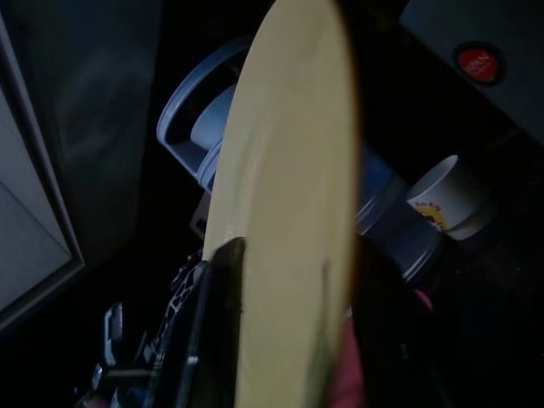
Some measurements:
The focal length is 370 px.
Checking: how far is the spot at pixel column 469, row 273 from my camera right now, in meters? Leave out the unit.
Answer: 0.410
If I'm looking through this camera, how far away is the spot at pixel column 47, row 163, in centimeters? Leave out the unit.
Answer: 66.9
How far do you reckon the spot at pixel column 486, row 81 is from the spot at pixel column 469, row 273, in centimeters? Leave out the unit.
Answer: 20.9
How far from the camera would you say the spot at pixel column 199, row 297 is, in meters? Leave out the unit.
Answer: 0.081
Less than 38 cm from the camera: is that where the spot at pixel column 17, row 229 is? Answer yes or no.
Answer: No.
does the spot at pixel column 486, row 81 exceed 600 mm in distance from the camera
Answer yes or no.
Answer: No.
